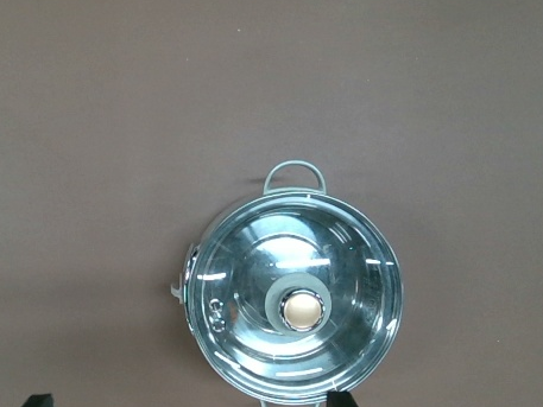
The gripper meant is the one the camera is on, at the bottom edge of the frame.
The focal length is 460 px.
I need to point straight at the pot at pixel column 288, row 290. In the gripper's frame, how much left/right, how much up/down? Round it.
8 cm to the right, 3 cm down
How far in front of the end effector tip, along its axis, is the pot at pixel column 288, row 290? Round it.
30 cm
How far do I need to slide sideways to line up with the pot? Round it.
8 cm to the right
